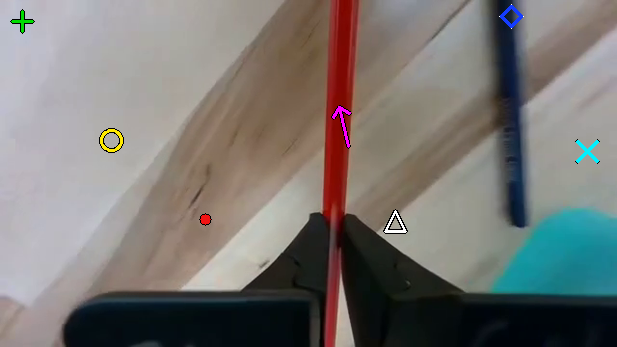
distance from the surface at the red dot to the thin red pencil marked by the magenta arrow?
2.7 inches
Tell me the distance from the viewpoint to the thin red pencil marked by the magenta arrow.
4.1 inches
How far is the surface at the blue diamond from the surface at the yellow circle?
5.6 inches
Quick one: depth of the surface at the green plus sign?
3.8 inches
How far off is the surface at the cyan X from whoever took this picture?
4.9 inches
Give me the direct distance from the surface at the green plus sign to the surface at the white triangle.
5.7 inches
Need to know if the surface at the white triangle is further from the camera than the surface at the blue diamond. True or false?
true
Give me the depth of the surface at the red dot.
5.0 inches
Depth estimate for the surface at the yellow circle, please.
4.4 inches
